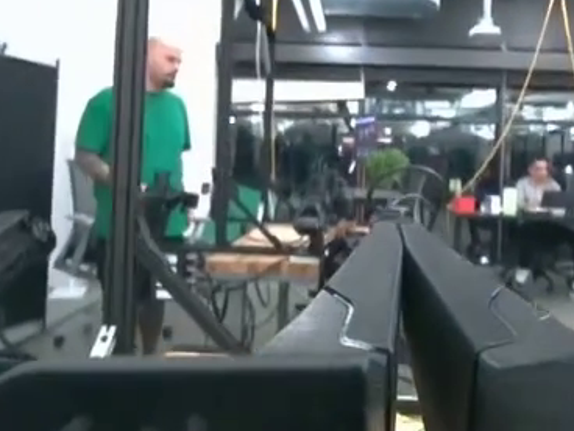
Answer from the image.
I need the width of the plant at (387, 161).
0.7 ft
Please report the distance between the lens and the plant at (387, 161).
8.9 ft
